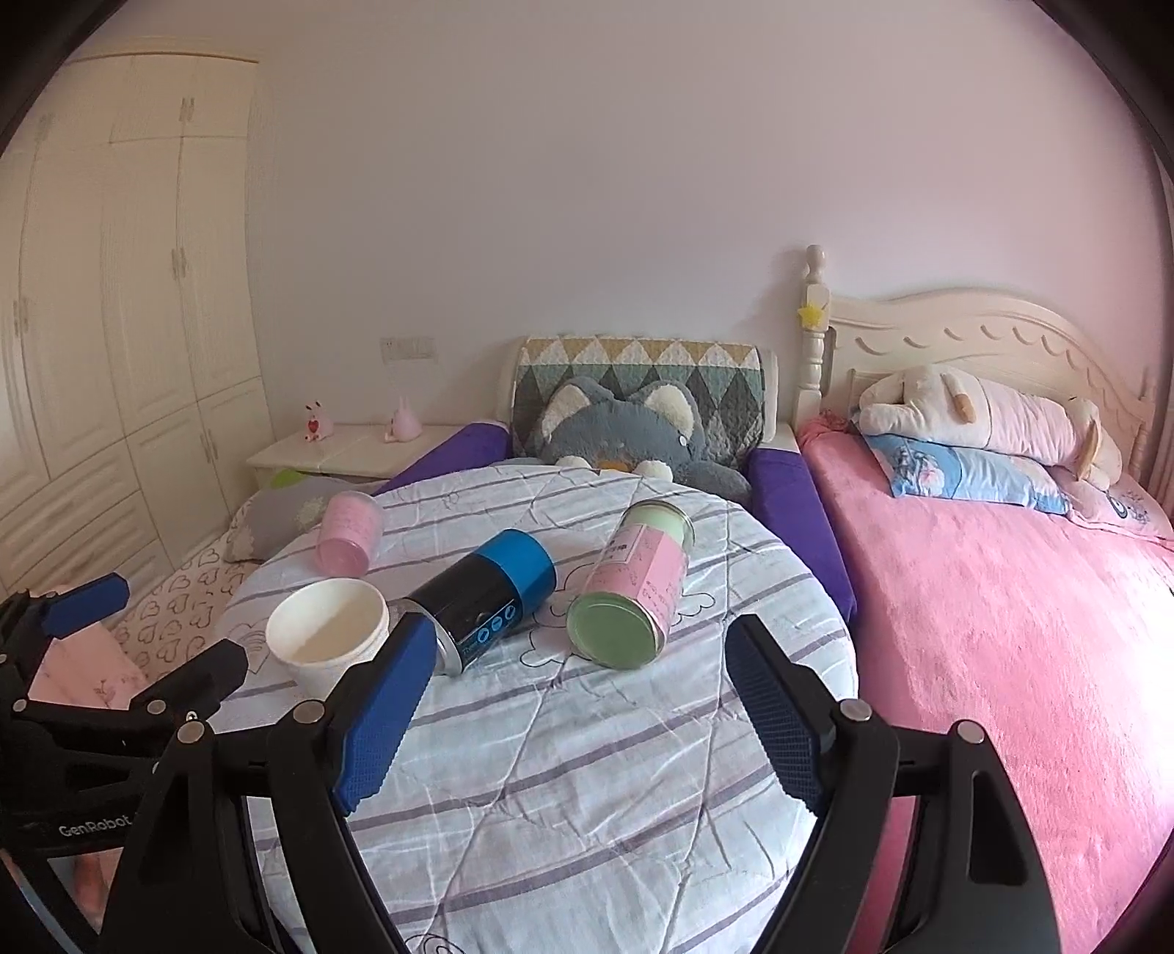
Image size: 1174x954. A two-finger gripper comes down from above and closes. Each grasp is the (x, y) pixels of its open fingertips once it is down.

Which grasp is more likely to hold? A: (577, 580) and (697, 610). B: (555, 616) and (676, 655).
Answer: A

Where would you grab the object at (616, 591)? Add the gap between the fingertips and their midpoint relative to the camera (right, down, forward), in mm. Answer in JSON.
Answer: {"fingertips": [[586, 572], [696, 597]], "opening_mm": 84, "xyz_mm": [44, 59, 323]}

